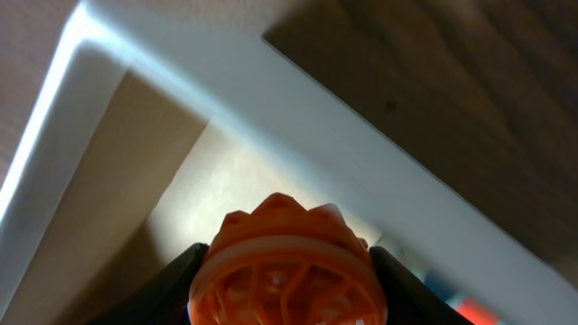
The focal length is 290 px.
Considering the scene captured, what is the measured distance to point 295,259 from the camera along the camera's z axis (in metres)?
0.071

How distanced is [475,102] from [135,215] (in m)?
0.181

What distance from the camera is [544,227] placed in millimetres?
143

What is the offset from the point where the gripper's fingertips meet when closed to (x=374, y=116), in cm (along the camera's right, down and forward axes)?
(4.1, -5.6, 4.0)

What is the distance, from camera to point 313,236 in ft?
0.252

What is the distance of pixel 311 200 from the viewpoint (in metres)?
0.151

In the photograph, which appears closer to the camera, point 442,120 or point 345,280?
point 345,280

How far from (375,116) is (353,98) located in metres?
0.013

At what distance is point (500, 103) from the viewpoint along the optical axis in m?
0.127

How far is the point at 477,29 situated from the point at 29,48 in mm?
208

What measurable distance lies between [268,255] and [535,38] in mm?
135

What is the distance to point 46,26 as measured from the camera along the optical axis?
140 millimetres

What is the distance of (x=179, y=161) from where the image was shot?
0.503 feet

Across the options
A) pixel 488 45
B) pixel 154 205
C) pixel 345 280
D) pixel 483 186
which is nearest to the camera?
pixel 345 280

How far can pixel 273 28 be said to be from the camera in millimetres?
128

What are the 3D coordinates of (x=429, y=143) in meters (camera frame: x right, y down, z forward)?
(0.067, -0.008, 0.136)

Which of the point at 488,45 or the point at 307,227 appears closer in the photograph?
the point at 307,227

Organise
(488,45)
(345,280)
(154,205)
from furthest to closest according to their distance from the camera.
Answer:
(154,205) > (488,45) > (345,280)

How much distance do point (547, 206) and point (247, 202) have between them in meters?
0.148

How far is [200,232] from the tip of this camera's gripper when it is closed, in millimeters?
88

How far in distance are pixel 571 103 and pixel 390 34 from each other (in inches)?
3.23

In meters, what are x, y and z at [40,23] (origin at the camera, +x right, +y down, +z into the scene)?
(-0.118, -0.067, 0.140)

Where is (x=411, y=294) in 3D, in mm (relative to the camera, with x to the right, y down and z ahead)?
(26, 28, 62)

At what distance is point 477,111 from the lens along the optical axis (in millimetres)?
129

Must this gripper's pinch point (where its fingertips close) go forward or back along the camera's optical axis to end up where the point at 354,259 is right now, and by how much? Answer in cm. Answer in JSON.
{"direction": "back", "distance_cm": 2.1}

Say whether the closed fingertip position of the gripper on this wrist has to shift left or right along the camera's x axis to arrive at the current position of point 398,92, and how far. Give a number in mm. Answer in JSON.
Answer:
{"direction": "right", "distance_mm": 50}

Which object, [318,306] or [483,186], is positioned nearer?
[318,306]
